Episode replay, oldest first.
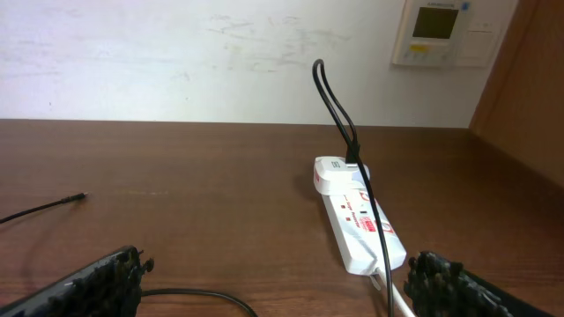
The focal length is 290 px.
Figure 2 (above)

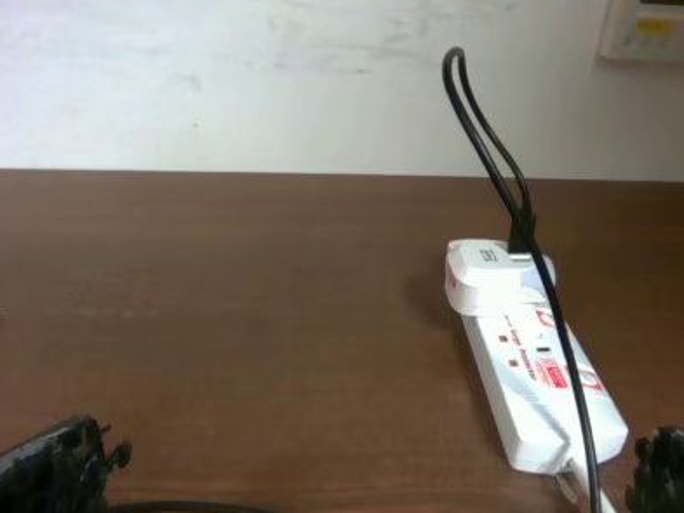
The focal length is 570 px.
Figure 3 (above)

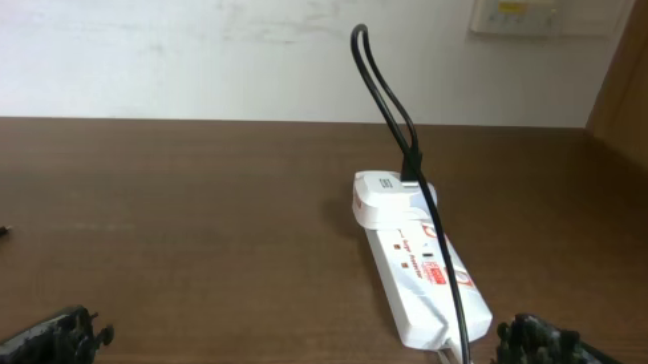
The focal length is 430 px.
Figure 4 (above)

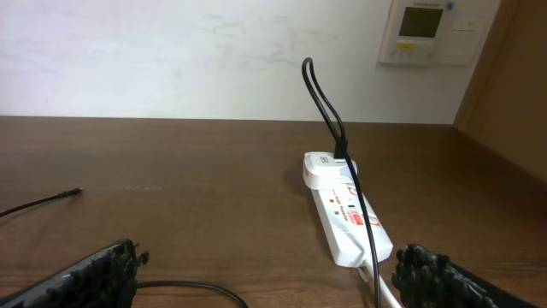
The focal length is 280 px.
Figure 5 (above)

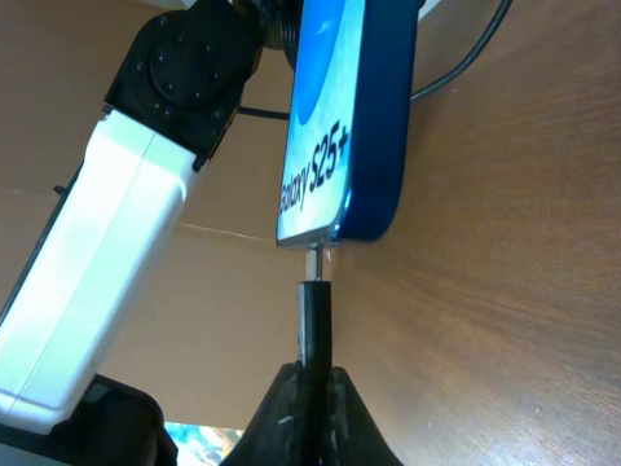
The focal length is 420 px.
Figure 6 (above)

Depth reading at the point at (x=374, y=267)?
67.2 cm
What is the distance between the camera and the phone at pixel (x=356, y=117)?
5.4 cm
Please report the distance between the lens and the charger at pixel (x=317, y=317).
9.3 cm
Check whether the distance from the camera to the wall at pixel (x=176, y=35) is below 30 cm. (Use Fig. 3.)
no
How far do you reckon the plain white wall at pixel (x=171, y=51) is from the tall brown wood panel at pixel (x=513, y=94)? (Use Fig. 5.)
67.1 cm
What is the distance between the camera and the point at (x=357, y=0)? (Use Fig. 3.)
53.2 cm
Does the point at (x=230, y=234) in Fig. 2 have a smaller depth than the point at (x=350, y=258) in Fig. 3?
yes
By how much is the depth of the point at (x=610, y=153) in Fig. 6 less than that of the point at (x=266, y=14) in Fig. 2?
23.3 cm
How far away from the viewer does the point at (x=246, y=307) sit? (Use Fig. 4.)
31.9 cm
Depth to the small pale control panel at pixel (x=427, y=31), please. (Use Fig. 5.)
56.1 cm
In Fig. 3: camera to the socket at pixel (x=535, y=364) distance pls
32.8 cm
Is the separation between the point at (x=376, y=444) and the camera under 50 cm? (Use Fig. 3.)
yes
